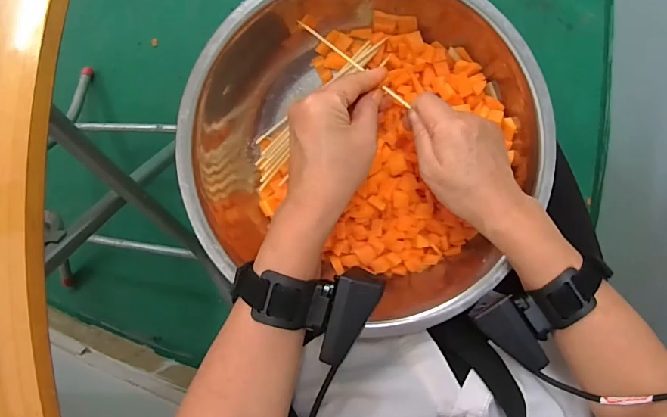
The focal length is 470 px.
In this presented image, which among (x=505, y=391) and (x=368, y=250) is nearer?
(x=505, y=391)

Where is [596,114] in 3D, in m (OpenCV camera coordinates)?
(0.558, -0.194, 0.863)

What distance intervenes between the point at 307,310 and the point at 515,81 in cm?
24.5

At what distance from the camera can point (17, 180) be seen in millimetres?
258

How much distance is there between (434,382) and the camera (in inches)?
13.40

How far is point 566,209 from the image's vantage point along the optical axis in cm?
42.9

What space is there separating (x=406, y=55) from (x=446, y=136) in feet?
0.40

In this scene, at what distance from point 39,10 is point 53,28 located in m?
0.02

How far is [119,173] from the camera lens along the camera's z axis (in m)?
0.61

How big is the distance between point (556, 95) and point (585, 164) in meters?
0.16

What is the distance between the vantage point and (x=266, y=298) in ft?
0.99

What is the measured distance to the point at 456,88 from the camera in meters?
0.38

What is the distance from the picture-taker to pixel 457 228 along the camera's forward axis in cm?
39.6

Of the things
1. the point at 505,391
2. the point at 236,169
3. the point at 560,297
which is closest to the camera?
the point at 560,297

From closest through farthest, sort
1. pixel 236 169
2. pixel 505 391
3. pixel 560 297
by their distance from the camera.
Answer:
pixel 560 297 < pixel 505 391 < pixel 236 169

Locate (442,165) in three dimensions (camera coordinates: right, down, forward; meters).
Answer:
(0.075, -0.030, 0.316)

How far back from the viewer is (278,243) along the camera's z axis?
0.31 m

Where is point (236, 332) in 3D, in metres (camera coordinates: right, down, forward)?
(-0.066, 0.085, 0.307)

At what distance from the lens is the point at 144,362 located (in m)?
0.96

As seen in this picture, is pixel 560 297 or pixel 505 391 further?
pixel 505 391

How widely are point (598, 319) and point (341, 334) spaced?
0.18 m

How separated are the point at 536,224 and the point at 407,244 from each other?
130 mm
